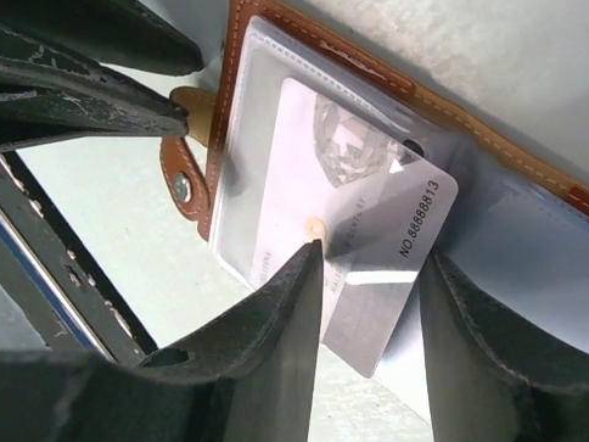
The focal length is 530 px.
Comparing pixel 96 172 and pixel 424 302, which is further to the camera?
pixel 96 172

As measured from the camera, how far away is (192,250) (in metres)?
0.231

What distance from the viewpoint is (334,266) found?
15.4 cm

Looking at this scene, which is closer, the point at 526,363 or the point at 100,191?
the point at 526,363

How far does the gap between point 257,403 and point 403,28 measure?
3.68 inches

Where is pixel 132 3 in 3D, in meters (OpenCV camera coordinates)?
(-0.044, -0.059, 0.148)

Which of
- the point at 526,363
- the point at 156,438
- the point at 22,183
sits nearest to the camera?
the point at 156,438

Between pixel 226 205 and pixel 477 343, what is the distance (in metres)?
0.114

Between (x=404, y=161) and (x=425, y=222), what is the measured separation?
16mm

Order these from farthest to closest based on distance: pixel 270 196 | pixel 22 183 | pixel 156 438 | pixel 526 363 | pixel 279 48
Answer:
pixel 22 183 → pixel 270 196 → pixel 279 48 → pixel 526 363 → pixel 156 438

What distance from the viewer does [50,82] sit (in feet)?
0.435

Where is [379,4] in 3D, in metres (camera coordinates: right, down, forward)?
(0.020, -0.053, 0.123)

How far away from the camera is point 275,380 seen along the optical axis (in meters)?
0.079

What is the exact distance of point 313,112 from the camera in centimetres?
13.6

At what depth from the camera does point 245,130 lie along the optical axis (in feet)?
0.514

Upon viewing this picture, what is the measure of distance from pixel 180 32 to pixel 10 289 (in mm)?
287

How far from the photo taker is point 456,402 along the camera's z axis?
8.2 centimetres

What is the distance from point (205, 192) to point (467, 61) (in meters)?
0.103

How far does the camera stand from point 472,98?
0.393 feet

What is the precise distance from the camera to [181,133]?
0.163 m

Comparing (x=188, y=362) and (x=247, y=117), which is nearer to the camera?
(x=188, y=362)

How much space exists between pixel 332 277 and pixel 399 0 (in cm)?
7.8

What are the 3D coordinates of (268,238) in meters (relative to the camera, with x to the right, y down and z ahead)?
(-0.008, 0.005, 0.169)
